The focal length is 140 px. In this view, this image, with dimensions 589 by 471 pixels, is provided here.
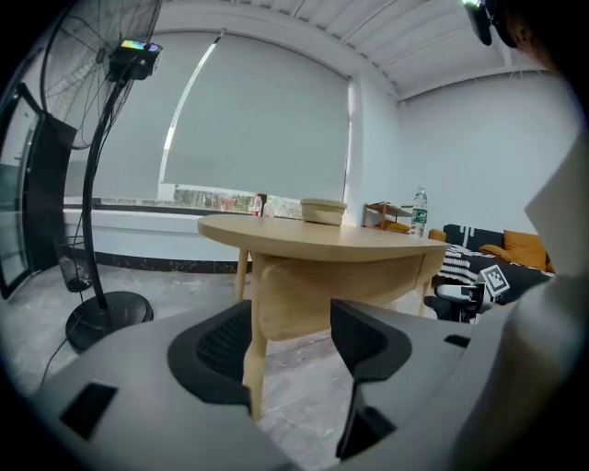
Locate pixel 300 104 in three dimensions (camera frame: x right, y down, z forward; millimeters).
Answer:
(70, -1451, 1243)

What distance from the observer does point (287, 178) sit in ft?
4.372

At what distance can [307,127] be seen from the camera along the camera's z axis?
4.355 feet

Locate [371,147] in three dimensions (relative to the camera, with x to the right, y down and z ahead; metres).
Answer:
(0.968, -1.074, 1.466)

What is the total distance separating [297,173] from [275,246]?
139.6cm

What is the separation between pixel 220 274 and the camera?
3.342ft

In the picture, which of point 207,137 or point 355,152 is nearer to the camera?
point 207,137

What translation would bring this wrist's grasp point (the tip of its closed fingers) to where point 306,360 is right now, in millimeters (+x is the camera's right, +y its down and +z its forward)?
(38, 441, 320)

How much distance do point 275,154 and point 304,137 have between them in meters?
0.400

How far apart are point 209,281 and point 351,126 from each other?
2365mm

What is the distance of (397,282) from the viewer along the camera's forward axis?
26.2 centimetres

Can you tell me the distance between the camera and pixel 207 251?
961 millimetres

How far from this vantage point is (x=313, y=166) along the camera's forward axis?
1430 millimetres

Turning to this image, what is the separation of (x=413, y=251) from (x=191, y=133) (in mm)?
1572

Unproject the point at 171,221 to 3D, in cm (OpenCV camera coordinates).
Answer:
(-87.4, -8.3, 80.8)

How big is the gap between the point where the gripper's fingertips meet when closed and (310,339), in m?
0.607

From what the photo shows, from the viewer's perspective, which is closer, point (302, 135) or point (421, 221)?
point (421, 221)

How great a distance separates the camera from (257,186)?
1.224 m

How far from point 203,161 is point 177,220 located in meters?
0.551

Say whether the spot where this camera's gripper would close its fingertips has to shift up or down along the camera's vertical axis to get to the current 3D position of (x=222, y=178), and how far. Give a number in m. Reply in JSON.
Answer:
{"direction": "up", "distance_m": 0.529}

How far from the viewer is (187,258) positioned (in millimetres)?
903

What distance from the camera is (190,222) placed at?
0.865m

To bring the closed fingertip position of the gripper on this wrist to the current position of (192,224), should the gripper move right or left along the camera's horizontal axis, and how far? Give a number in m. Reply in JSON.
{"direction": "left", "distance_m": 0.736}

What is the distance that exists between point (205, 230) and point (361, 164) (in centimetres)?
176.4

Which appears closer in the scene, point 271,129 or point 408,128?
point 271,129

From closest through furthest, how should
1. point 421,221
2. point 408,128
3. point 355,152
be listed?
point 421,221 → point 355,152 → point 408,128

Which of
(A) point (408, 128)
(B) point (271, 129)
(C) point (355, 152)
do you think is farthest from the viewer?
(A) point (408, 128)
